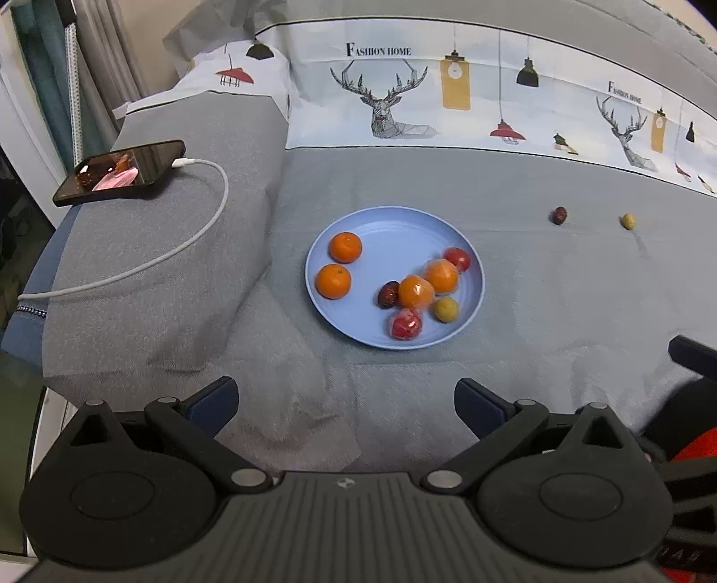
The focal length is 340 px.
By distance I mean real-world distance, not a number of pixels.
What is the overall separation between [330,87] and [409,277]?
461 mm

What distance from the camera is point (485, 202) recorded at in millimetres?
448

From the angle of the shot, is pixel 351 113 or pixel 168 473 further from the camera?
pixel 351 113

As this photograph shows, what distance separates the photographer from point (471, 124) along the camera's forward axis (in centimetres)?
56.0

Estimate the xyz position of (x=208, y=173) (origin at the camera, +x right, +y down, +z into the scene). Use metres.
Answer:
(-0.138, -0.123, 0.289)

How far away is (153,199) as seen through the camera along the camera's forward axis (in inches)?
9.94

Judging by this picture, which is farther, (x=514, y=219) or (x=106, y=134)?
(x=106, y=134)

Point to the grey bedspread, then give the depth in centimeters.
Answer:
(516, 287), 36.3 centimeters

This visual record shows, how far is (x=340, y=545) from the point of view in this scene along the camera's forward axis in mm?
43

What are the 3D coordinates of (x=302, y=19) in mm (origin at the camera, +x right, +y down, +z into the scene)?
(-88, -521, 453)

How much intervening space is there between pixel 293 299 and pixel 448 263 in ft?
0.566

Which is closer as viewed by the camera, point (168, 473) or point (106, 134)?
point (168, 473)

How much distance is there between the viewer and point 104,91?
527 mm

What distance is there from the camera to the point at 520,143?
21.22 inches

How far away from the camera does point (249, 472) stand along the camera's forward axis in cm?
6.1

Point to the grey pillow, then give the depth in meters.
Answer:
[179, 269], 0.233 meters

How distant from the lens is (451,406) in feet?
0.961

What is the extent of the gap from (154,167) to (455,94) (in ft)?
1.869

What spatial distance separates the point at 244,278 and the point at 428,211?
10.70 inches
